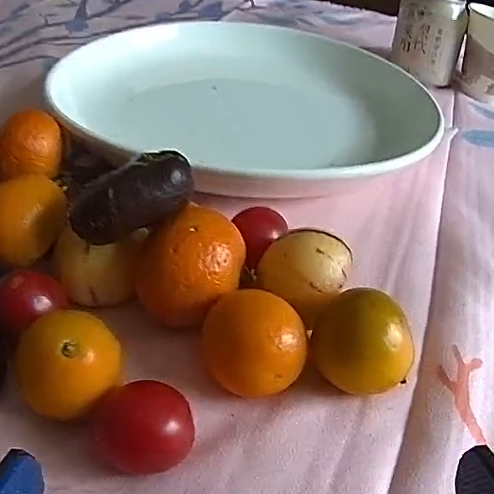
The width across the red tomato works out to 3.1 cm.
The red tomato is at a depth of 14.7 cm.
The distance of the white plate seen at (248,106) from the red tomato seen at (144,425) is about 26.2 cm.
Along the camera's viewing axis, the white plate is 34.0 cm out.
